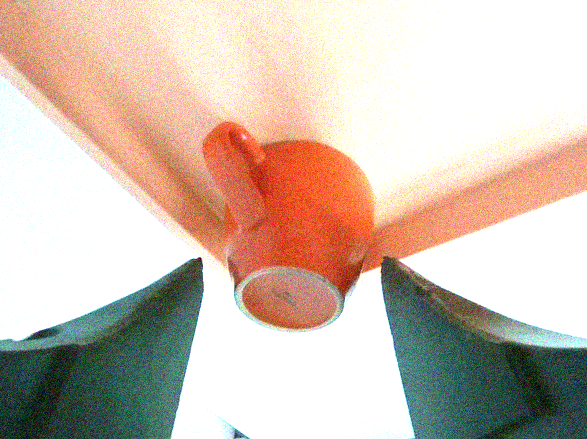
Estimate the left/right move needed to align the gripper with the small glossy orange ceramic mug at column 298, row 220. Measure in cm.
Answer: 0.3 cm to the right
